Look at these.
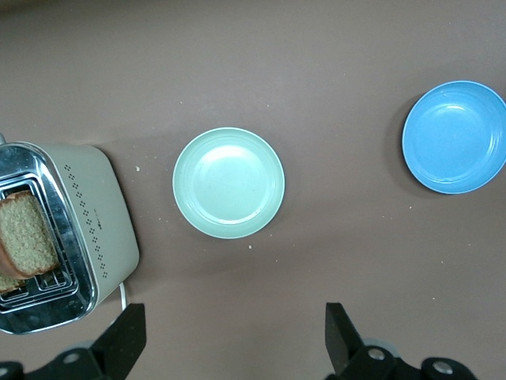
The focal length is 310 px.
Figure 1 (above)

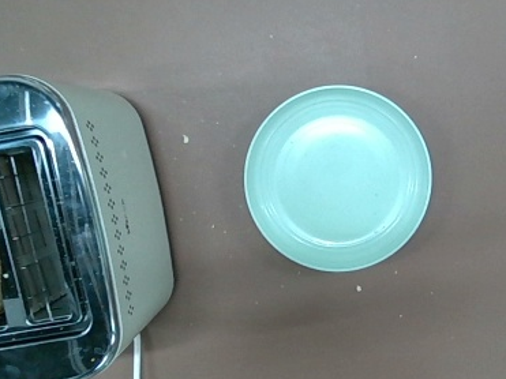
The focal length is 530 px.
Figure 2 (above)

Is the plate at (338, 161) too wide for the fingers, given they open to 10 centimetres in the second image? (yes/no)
yes
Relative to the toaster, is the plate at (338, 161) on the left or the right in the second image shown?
right
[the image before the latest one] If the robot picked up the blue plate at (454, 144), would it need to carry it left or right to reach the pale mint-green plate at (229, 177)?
left
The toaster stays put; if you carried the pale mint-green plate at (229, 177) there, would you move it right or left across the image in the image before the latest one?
left
